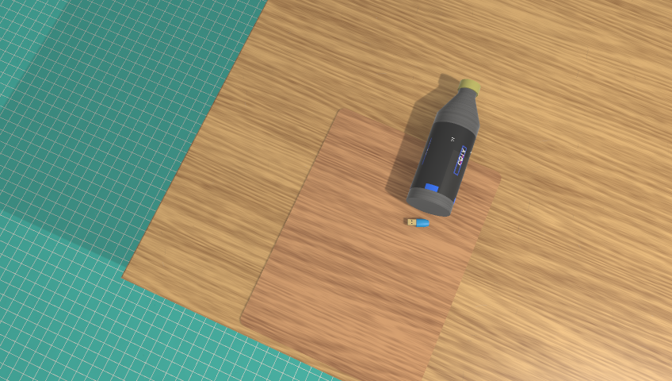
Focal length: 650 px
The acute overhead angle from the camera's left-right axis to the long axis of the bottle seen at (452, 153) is 70 degrees.
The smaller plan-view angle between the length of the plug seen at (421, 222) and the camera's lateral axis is 2 degrees.
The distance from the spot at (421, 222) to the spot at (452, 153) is 11 cm.
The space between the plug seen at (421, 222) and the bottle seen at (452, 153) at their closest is 1 cm.
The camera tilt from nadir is 15 degrees.
